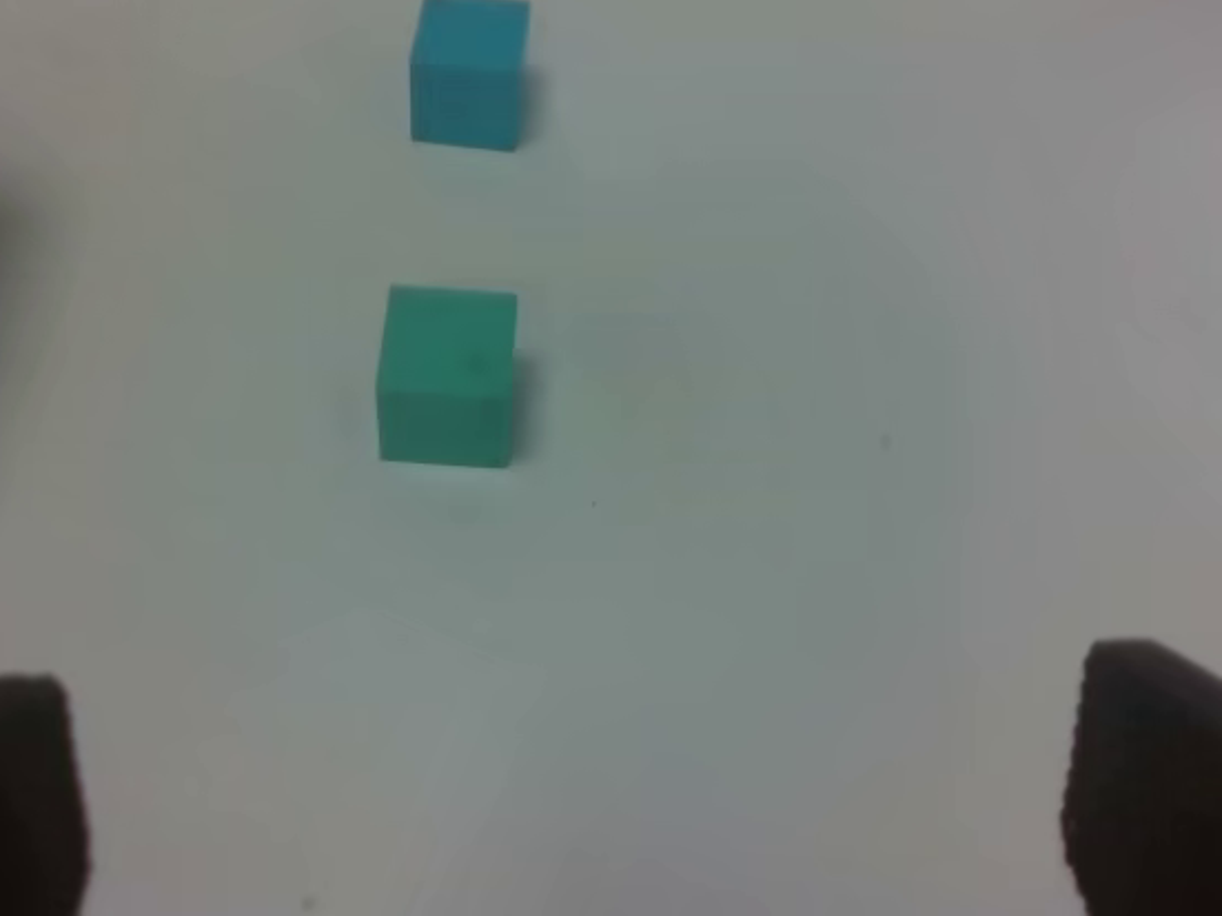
Question: Can I get the width of the teal-green cube seen at (446, 393)? Answer in millimeters. Reply in plain English.
Answer: That'd be about 40 mm.

Question: Can you tell me whether the teal-green cube seen at (446, 393) or the blue cube seen at (471, 41) is closer to the camera? Reply in plain English.
Answer: The teal-green cube is nearer.

